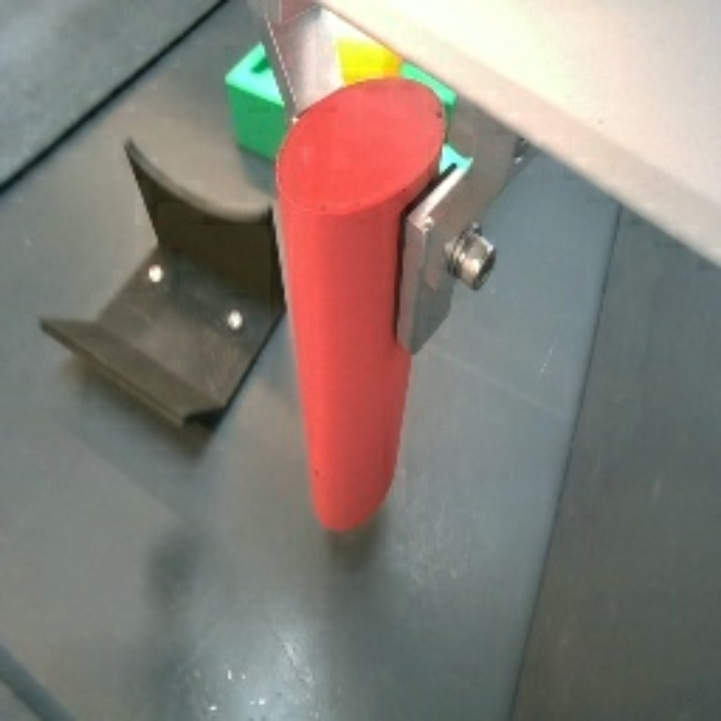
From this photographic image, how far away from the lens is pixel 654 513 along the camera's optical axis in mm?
212

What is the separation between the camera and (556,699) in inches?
7.81

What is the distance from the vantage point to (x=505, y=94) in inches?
2.90

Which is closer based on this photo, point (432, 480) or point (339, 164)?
point (339, 164)

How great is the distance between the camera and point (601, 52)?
64 mm

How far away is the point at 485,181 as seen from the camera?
104mm

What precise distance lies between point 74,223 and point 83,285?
62mm

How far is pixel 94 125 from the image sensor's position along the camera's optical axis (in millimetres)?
443

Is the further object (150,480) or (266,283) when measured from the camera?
(266,283)

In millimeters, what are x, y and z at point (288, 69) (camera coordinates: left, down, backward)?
(17, -59, -119)

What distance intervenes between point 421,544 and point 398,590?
2.4cm

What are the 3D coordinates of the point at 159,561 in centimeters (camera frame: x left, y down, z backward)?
(11.1, 8.7, -25.1)

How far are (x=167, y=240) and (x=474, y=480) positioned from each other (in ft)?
0.870

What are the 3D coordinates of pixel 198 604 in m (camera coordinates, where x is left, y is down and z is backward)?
(0.085, 0.101, -0.241)

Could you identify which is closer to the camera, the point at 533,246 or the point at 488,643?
the point at 488,643

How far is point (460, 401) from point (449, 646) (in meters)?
0.115

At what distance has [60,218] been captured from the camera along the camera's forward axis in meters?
0.382

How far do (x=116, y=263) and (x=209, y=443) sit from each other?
0.159 m

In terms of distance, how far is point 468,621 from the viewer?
9.27 inches

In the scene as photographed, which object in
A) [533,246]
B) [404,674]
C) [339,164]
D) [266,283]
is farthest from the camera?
[533,246]

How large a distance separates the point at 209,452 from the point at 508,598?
0.623ft

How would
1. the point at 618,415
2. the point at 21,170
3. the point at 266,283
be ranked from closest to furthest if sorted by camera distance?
the point at 618,415, the point at 266,283, the point at 21,170

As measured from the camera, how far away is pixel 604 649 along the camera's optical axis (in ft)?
0.640
